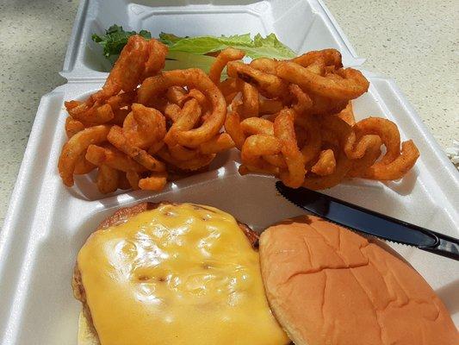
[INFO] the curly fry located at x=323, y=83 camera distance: 32 cm
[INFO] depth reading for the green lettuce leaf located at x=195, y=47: 43 cm
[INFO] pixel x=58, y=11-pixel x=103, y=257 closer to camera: pixel x=103, y=257
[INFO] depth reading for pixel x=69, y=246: 33 cm
